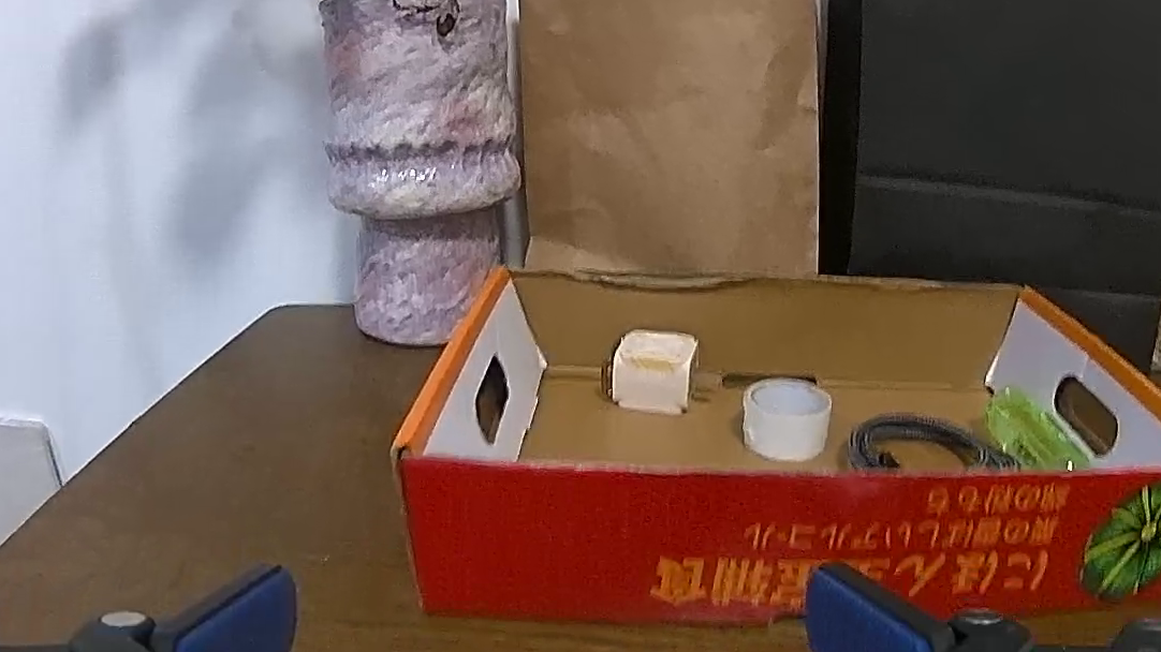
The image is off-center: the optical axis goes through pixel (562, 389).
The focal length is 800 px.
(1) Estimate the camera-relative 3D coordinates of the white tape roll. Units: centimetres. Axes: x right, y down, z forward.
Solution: [11.5, 2.1, 38.3]
